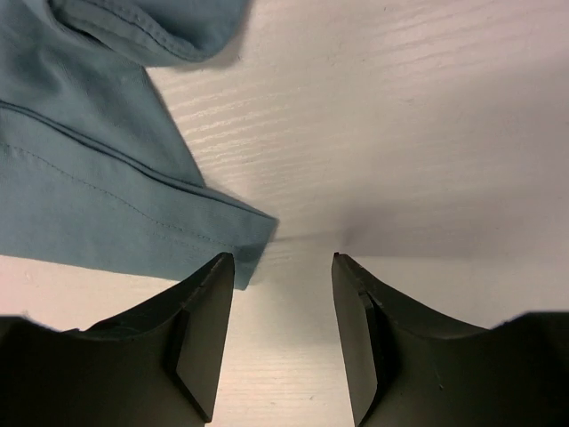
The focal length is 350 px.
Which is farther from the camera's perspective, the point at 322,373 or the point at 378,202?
the point at 322,373

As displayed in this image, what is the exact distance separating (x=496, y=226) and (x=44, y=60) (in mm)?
188

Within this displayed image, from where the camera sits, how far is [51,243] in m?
0.173

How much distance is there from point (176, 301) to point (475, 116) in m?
0.121

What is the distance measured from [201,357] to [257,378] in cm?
11.2

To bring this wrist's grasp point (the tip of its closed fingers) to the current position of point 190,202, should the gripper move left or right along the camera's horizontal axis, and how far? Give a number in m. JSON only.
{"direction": "left", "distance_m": 0.040}

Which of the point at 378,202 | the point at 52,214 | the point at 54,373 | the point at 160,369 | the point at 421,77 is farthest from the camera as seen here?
the point at 52,214

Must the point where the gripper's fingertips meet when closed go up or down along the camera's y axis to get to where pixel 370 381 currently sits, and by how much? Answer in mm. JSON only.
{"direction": "down", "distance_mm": 20}

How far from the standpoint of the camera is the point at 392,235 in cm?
15.0

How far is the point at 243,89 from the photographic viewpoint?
5.32 inches

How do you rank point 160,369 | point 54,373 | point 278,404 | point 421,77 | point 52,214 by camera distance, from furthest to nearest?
point 278,404 > point 52,214 > point 421,77 > point 160,369 > point 54,373

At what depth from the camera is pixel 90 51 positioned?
0.127 meters

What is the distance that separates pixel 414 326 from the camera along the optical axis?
0.227 feet

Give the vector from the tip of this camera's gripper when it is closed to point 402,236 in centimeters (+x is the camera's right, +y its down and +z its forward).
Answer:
(5.2, -1.0, 0.1)

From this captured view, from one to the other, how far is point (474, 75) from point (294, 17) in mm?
67

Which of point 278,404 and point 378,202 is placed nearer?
point 378,202

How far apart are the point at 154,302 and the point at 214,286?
0.024m

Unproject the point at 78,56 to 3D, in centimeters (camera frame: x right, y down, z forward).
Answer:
(-7.6, -5.8, 13.0)

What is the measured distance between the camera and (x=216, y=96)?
0.451 ft

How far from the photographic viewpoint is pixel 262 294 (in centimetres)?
17.1

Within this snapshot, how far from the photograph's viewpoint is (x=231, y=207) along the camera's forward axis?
15.4cm

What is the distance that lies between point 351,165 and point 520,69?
0.066 metres

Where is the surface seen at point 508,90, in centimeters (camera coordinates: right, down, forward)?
(8.1, -4.3, 12.3)

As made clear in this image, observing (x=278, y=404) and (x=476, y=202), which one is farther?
(x=278, y=404)

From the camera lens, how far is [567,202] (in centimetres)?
13.5

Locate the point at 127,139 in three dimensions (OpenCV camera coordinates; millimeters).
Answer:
(-65, -31, 148)

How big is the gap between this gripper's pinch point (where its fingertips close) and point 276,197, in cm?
2.7
